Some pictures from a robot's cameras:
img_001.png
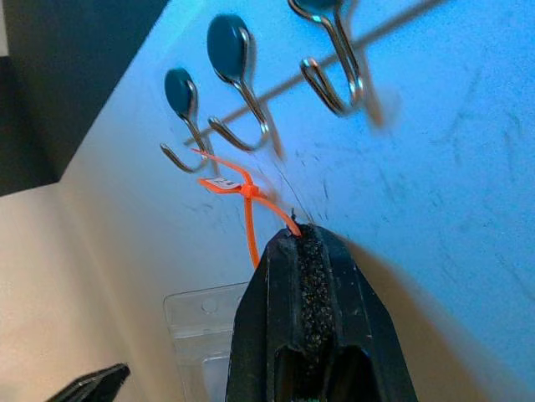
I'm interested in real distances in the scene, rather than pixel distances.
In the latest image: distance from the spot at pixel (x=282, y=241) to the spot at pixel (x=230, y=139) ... 6.1 cm
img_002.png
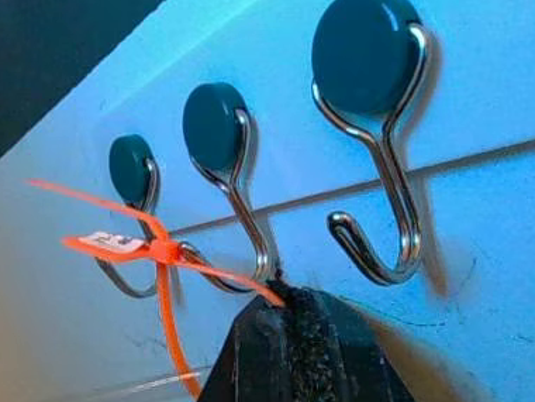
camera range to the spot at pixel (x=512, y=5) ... 7.5 cm
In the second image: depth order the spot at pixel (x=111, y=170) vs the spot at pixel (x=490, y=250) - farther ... The spot at pixel (x=111, y=170)
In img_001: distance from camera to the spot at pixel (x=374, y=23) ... 8.0 cm
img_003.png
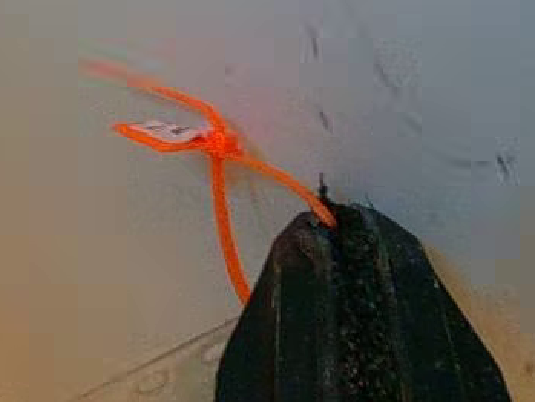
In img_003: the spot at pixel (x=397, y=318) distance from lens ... 7.6 cm
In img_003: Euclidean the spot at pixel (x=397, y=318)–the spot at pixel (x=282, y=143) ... 4.4 cm
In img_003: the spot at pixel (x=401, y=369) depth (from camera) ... 7.1 cm
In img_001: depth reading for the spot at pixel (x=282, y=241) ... 9.2 cm
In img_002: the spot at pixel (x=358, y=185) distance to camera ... 9.9 cm
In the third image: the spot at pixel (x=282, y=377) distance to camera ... 7.1 cm
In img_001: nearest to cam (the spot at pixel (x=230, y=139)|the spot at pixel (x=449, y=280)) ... The spot at pixel (x=449, y=280)
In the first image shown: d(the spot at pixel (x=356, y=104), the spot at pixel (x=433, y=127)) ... 2.0 cm
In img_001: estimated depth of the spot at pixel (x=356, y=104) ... 9.0 cm
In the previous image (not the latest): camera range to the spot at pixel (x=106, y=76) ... 16.2 cm
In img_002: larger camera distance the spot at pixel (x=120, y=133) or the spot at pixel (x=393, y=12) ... The spot at pixel (x=120, y=133)
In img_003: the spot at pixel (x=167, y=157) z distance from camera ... 11.3 cm
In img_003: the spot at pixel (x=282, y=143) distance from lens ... 11.0 cm
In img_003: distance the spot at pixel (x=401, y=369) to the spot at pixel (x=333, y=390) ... 0.8 cm
